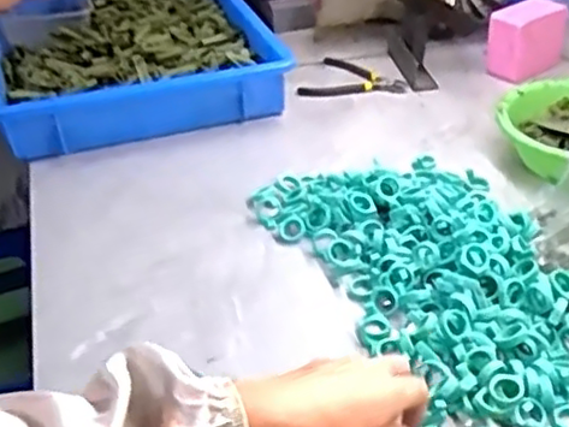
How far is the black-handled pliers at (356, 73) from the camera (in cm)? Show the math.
Edge pixels: (296, 88), (404, 81)
Real span parallel to the image plane ≈ 15.8 cm
Span in the image = √((404 - 296)² + (88 - 81)²) = 108 px
Focal length ≈ 750 px
Distance from the camera = focal length × real span / span in the image = 750 × 15.8 / 108 = 109.7 cm
